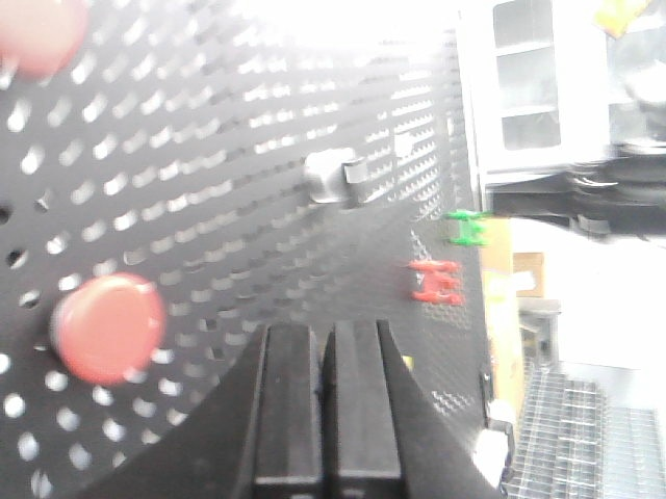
> Tell me how wide the red button located at (109,327) is.
3.9 cm
> How far off is the red button located at (109,327) from whoever took this picture?
18.2 cm
